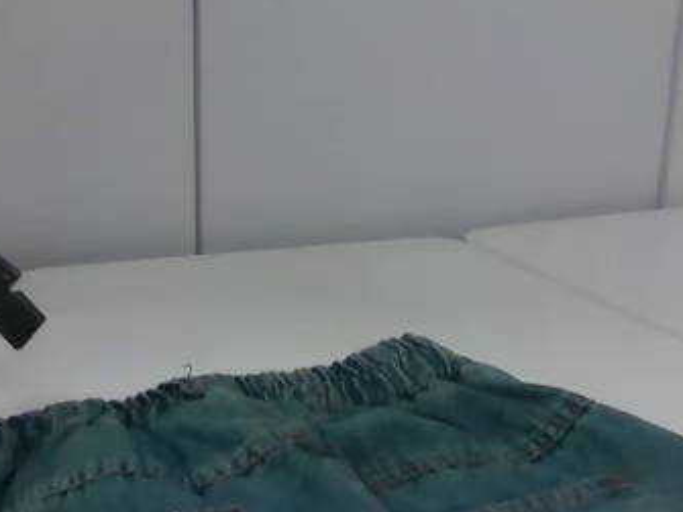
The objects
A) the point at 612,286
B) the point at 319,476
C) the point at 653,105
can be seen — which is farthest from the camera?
the point at 653,105

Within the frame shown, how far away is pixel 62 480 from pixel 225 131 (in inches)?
17.43

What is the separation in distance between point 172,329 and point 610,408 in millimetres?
273

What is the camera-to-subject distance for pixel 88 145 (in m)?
0.845

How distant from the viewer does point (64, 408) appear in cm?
53.8

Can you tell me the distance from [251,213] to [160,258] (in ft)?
0.252

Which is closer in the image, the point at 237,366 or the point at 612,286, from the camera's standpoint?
the point at 237,366

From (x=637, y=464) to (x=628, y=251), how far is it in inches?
16.40

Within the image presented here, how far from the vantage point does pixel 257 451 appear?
0.504 metres

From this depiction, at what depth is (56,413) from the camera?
53.4cm

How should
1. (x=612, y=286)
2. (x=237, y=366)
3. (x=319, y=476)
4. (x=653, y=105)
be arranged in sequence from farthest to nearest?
(x=653, y=105), (x=612, y=286), (x=237, y=366), (x=319, y=476)

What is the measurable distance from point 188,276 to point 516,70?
0.308m

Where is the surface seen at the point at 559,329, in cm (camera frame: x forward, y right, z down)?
(74.4, 12.9, 4.4)

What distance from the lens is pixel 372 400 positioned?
592mm

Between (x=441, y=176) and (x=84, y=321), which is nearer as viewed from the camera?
(x=84, y=321)

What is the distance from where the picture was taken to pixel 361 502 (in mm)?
460

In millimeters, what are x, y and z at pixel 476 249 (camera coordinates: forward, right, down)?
(926, 99, -4)

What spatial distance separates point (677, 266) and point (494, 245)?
0.428 feet

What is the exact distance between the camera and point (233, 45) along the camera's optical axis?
86.5 cm

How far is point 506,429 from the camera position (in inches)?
22.29

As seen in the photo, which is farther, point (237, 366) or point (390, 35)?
point (390, 35)

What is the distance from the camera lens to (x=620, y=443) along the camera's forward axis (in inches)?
21.44

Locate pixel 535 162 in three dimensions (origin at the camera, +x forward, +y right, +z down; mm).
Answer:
(995, 152, -73)
